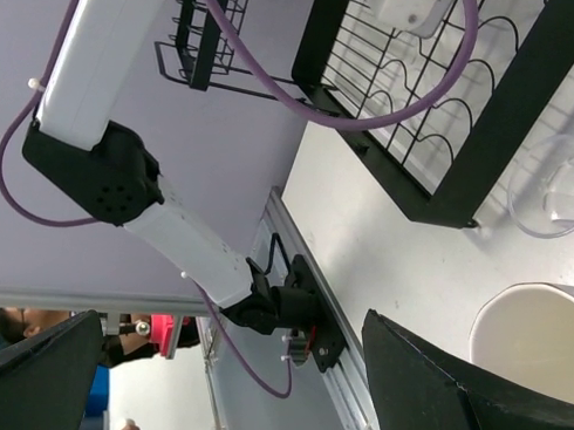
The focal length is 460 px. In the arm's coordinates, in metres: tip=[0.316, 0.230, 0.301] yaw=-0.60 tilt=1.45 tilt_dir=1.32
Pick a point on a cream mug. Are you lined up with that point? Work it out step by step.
Cream mug: at (548, 342)
Where the gripper would land, going straight down: right of the image
Gap right in the image ≈ -0.055 m
Gap up in the image ≈ 0.013 m
Image right, in the arm's axes = (cos(yaw), sin(yaw)) = (cos(-0.60), sin(-0.60)) = (0.825, -0.565)
Image up, in the arm's axes = (-sin(yaw), cos(yaw)) = (0.565, 0.825)
Move = gap right × image right + gap up × image up = -0.055 × (0.825, -0.565) + 0.013 × (0.565, 0.825) = (-0.038, 0.042) m
New position = tip + move = (0.316, 0.230) + (-0.038, 0.042) = (0.278, 0.272) m
Distance to move = √((-0.038)² + 0.042²) = 0.057 m
Lined up (within 0.02 m)? 0.057 ≥ 0.02, so no
